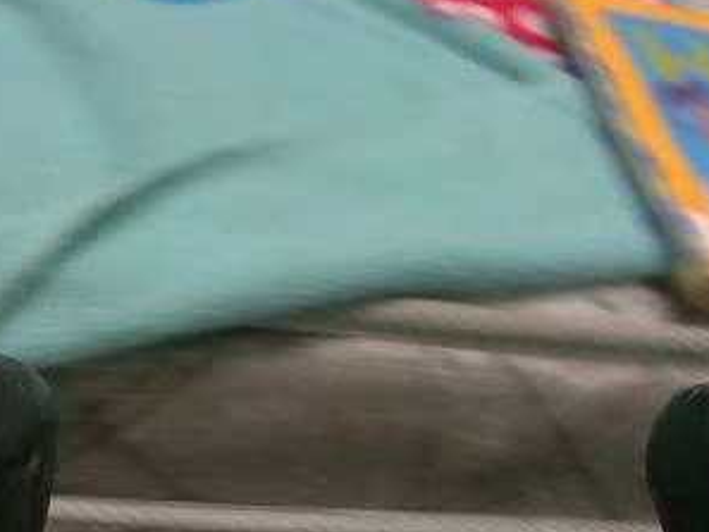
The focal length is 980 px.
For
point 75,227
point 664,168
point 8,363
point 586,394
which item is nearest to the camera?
point 8,363

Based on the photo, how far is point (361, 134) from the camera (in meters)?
0.342

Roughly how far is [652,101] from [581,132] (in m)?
0.036

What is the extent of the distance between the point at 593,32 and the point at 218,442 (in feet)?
0.795

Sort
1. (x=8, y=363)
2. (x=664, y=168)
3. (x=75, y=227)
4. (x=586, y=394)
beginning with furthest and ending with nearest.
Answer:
1. (x=664, y=168)
2. (x=586, y=394)
3. (x=75, y=227)
4. (x=8, y=363)

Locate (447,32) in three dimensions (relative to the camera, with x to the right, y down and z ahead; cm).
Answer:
(3.8, -9.4, 40.8)

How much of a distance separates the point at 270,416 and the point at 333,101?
4.94 inches

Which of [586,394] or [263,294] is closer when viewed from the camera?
[263,294]

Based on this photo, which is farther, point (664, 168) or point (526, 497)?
point (664, 168)

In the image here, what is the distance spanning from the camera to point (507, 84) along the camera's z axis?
39.8 centimetres

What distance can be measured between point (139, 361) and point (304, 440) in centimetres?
5.7

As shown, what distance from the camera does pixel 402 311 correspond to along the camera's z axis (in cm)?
29.1

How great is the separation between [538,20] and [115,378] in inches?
10.33

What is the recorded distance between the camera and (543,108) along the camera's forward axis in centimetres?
38.3

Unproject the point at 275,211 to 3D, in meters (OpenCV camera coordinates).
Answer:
(-0.024, -0.016, 0.294)

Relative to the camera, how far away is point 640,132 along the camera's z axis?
0.370 m

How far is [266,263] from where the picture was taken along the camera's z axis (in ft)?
0.912

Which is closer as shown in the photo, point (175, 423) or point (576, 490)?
point (175, 423)

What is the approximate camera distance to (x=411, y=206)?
0.314 m

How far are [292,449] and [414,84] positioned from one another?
0.511 ft

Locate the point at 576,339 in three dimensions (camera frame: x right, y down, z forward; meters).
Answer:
(0.069, 0.023, 0.305)

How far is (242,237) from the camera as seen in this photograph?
0.283 metres

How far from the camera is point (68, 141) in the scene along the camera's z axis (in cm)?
30.4
